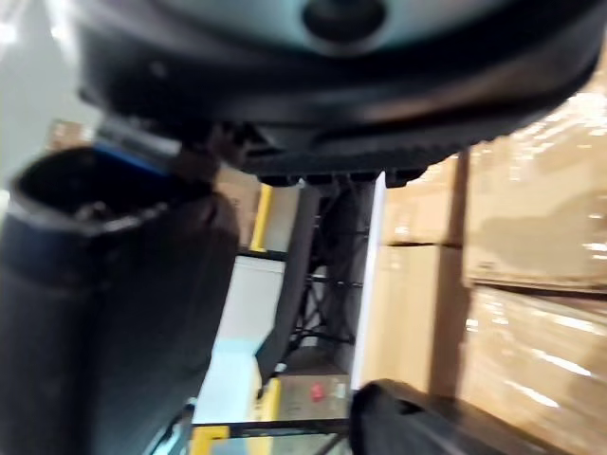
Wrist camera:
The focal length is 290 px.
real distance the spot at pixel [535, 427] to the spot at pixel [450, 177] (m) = 0.236
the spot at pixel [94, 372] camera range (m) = 0.050
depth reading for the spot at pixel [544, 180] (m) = 0.237
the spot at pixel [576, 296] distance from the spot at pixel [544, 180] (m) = 0.095
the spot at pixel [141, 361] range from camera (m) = 0.060
